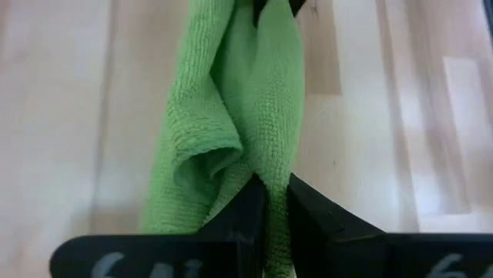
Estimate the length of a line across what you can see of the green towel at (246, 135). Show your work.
Actual span: about 5.7 cm
Endpoints: (162, 130), (298, 139)
Span in pixels = sqrt((298 - 162)^2 + (139 - 130)^2) = 136 px
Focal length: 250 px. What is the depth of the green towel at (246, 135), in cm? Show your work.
Distance from the camera = focal length * actual span / span in pixels = 250 * 5.7 / 136 = 10.5 cm
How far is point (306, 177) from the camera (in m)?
0.135
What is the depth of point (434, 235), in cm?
3.5
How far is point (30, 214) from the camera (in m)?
0.101
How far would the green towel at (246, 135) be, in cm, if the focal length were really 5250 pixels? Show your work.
Distance from the camera = focal length * actual span / span in pixels = 5250 * 5.7 / 136 = 220.0 cm
